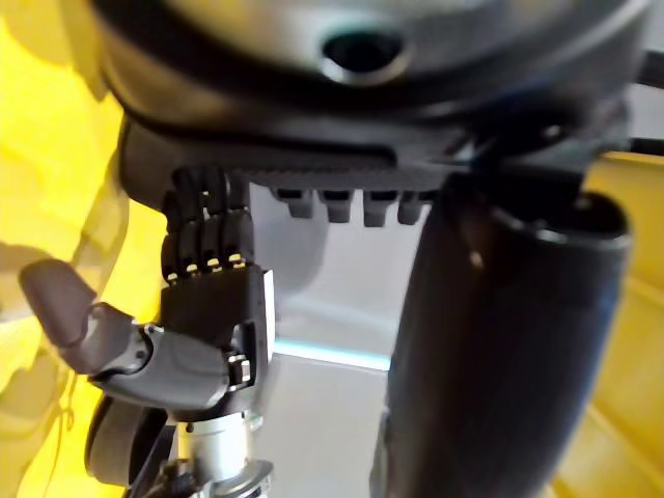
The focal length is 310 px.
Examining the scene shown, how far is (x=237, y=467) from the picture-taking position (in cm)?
20.5

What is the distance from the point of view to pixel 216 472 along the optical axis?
0.659ft

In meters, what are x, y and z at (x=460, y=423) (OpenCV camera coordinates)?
(0.019, 0.027, 0.054)

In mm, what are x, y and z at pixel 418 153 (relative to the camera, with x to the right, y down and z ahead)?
(12, -19, 52)

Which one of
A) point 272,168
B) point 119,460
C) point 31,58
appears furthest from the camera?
point 119,460

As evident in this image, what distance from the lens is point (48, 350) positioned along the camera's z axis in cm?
20.7

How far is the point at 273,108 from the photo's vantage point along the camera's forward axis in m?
0.05

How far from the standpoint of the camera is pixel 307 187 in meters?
0.07

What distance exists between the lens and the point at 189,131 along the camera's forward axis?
5.3 centimetres

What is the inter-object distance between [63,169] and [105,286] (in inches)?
4.79

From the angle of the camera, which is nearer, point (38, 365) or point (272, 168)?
point (272, 168)

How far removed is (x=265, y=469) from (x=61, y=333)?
0.16 metres

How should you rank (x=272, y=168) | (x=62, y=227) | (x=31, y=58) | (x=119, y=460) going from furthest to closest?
(x=119, y=460) → (x=62, y=227) → (x=31, y=58) → (x=272, y=168)

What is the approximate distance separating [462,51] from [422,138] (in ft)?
0.04

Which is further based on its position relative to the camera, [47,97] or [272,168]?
[47,97]

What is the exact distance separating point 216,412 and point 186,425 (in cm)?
2.0

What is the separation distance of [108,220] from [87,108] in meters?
0.09

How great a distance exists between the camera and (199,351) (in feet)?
0.61

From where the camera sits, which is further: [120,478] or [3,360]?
[120,478]

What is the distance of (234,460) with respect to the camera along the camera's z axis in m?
0.20

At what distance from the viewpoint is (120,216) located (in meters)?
0.27

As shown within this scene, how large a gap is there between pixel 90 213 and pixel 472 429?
0.28 metres

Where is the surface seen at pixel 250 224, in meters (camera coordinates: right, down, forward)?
(-0.074, -0.033, 0.236)
